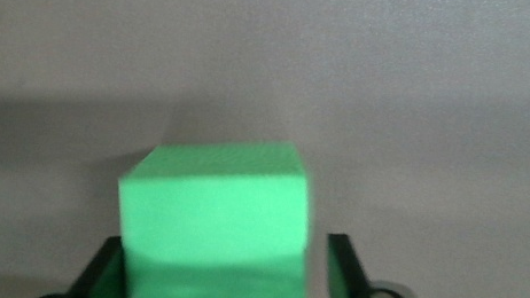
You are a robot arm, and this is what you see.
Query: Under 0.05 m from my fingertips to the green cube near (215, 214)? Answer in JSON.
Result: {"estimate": true}
